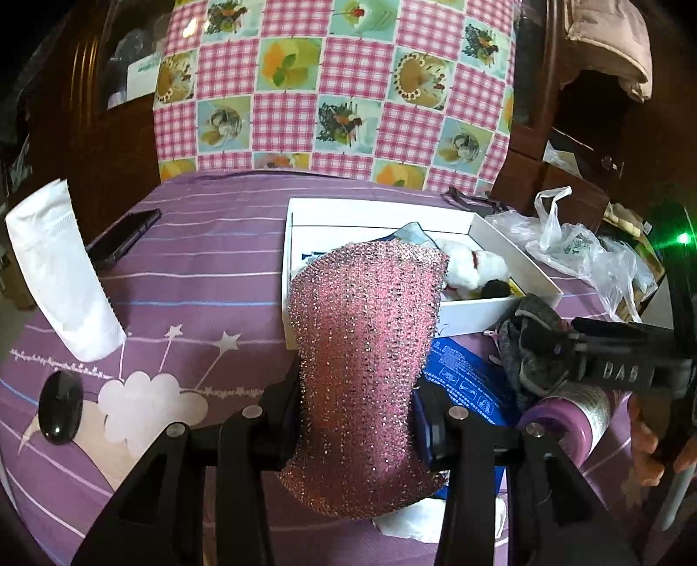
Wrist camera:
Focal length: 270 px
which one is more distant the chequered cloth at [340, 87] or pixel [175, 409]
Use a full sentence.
Between pixel [175, 409] and the chequered cloth at [340, 87], the one that lies farther from the camera is the chequered cloth at [340, 87].
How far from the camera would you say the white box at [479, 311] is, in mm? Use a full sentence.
The distance between the lens and the white box at [479, 311] is 193 mm.
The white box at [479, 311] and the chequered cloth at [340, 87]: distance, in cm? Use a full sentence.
As the crow flies, the white box at [479, 311] to the chequered cloth at [340, 87] is 45.1 cm.
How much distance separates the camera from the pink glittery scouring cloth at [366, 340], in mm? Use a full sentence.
The camera is separated from the pink glittery scouring cloth at [366, 340] by 81 mm.
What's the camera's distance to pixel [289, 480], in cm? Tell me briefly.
In camera coordinates, pixel [289, 480] has a depth of 7.7 cm.
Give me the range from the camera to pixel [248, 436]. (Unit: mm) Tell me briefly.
In camera coordinates, pixel [248, 436] has a depth of 64 mm.
